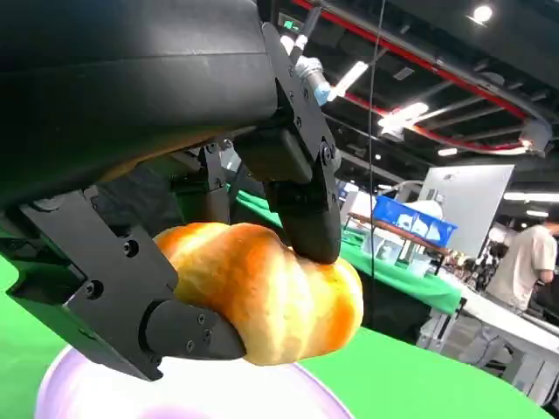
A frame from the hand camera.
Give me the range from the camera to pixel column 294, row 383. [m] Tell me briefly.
Around 0.27 metres.
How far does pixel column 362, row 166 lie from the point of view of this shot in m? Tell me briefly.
About 6.11 metres.
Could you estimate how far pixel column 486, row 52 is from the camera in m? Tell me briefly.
The camera is 3.74 metres from pixel column 486, row 52.
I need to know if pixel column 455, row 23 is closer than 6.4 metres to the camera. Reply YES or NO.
YES.
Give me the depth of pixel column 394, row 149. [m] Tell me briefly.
The depth is 6.39 metres.
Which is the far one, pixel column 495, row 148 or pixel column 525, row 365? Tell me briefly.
Farther: pixel column 495, row 148
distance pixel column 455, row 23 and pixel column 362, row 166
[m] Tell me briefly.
I'd say 2.83 metres.
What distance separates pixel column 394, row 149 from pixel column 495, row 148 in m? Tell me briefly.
Roughly 1.64 metres in a straight line.
